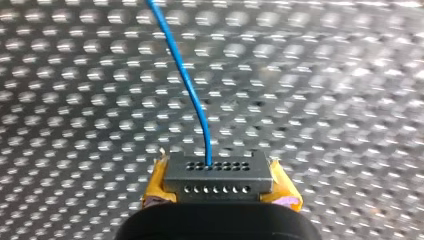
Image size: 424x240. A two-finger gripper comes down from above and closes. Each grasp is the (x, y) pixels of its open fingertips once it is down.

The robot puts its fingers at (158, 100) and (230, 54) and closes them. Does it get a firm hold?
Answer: Yes

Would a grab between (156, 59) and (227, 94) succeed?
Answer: Yes

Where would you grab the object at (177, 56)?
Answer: [[165, 96], [212, 51]]

